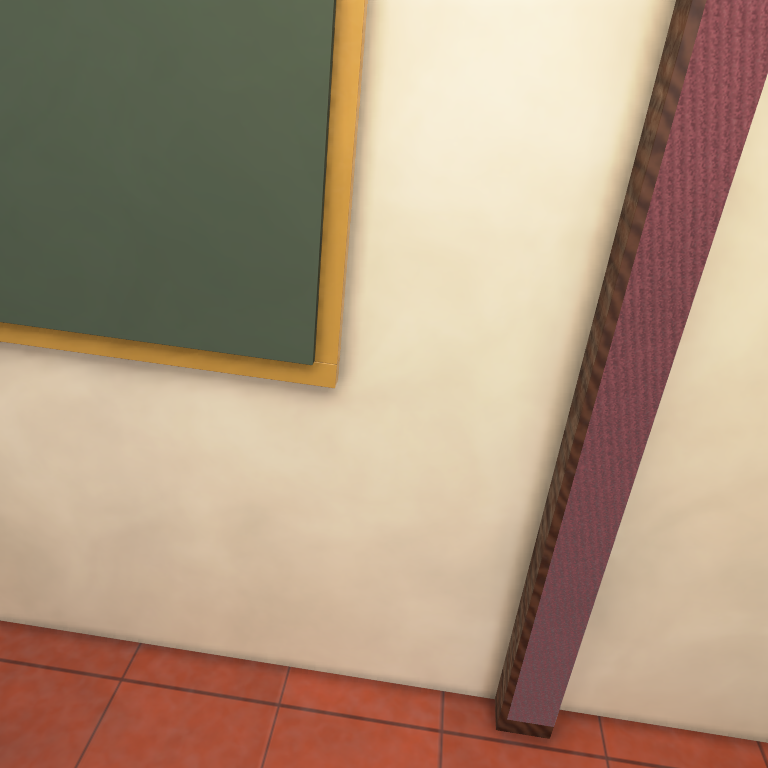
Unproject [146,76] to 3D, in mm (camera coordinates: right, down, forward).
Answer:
(-434, -562, 1292)

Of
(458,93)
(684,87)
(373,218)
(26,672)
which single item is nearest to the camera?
(684,87)

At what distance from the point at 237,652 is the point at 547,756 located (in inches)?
35.77

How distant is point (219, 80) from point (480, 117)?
483mm

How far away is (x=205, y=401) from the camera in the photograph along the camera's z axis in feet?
5.495

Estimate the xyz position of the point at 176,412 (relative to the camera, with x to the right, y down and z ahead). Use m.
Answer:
(-0.498, 0.068, 1.698)

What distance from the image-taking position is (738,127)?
1.190 metres

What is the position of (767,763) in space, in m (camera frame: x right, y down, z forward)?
(1.055, 1.044, 1.946)

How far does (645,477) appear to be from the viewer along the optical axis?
5.388 feet

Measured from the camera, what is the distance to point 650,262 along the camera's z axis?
131.1 cm

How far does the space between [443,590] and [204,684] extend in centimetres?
73.6

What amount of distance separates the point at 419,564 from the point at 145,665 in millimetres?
865

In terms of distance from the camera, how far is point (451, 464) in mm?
1683

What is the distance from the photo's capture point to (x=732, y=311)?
143.9 centimetres

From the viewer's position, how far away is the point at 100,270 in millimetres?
1481

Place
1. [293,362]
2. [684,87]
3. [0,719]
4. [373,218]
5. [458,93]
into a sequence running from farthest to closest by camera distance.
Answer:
[0,719] > [293,362] > [373,218] > [458,93] > [684,87]

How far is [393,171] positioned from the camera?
1.382m

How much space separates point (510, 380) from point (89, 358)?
0.974 meters

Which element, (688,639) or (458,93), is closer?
(458,93)

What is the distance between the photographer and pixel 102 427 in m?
1.742

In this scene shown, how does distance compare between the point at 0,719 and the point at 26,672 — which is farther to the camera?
the point at 26,672

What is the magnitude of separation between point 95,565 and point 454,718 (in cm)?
108.6

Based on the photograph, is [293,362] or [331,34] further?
[293,362]
